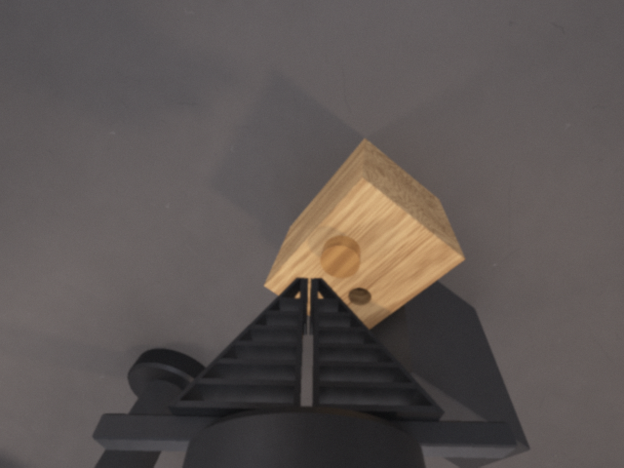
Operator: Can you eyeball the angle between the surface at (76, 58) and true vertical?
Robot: 90 deg.
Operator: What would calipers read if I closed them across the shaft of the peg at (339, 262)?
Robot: 0.018 m.
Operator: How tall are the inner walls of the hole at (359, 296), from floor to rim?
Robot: 0.012 m.
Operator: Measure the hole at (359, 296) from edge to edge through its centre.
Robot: 0.012 m.
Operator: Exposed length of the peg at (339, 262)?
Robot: 0.009 m.
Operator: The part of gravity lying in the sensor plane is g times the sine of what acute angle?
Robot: 32 deg.
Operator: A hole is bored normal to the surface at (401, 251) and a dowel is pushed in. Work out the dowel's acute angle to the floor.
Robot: 90 deg.
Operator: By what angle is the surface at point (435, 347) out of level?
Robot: 90 deg.
